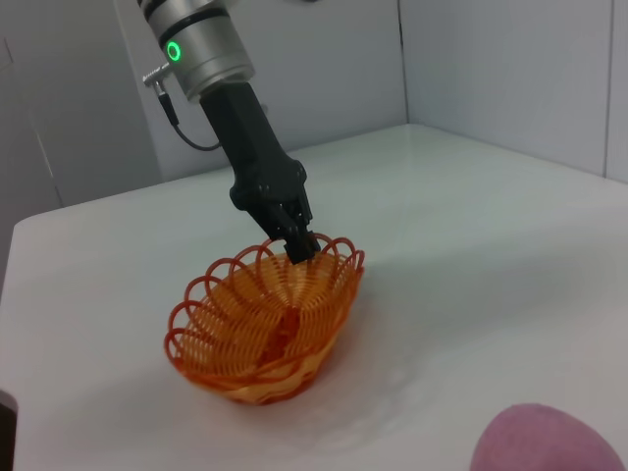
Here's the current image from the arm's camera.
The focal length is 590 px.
i need the depth for the spot at pixel (569, 66)
The spot at pixel (569, 66) sits 616 millimetres from the camera.
How far back from the lens is the spot at pixel (385, 377)?
Seen from the camera, the spot at pixel (385, 377) lies at a depth of 366 millimetres.
Where along the depth axis is the spot at pixel (233, 127), counting from the camera?
The depth of the spot at pixel (233, 127) is 387 millimetres.
